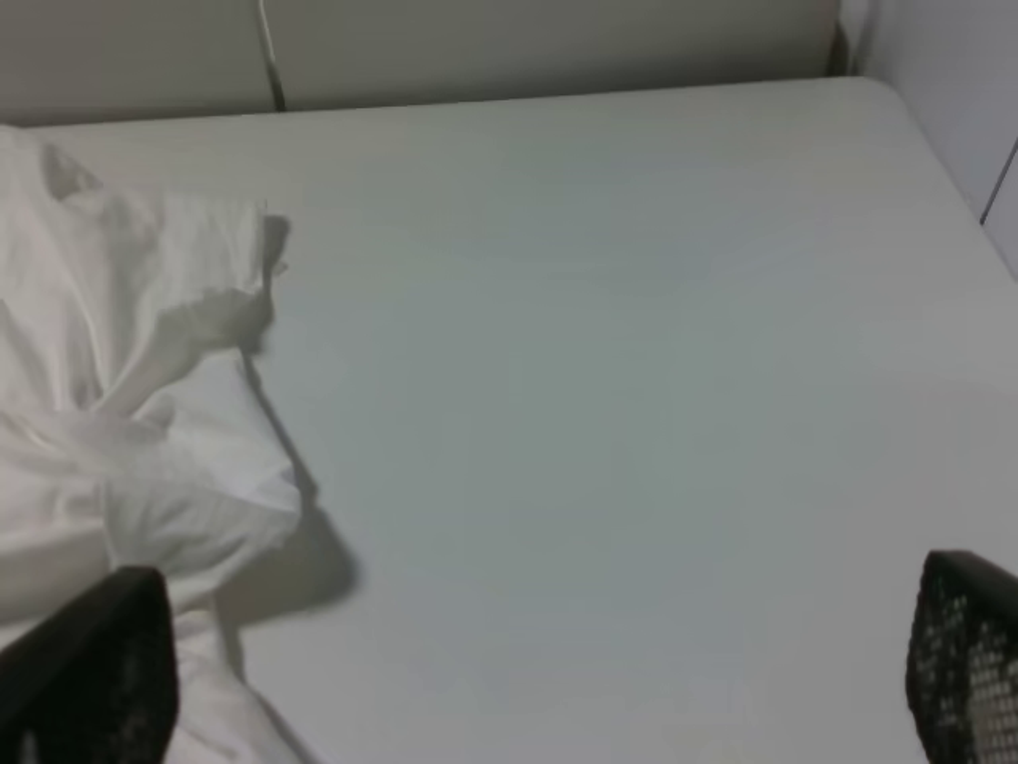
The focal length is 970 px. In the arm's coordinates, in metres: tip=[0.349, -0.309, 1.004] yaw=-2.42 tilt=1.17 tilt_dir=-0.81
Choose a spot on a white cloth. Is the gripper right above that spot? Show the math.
White cloth: at (143, 457)
Where the gripper would land: below the picture
Offset right in the picture: about -0.191 m
Offset up in the picture: about 0.244 m
Picture right, in the arm's axes = (cos(yaw), sin(yaw)) = (cos(-2.42), sin(-2.42)) = (-0.751, -0.661)
Picture up, in the arm's axes = (-sin(yaw), cos(yaw)) = (0.661, -0.751)
Move = offset right * picture right + offset up * picture up = -0.191 * (-0.751, -0.661) + 0.244 * (0.661, -0.751) = (0.305, -0.057) m
Target = tip + move = (0.349, -0.309) + (0.305, -0.057) = (0.654, -0.366) m
Length of the move = sqrt(0.305^2 + (-0.057)^2) = 0.310 m
Lined up (within 0.02 m)? 0.310 >= 0.02, so no
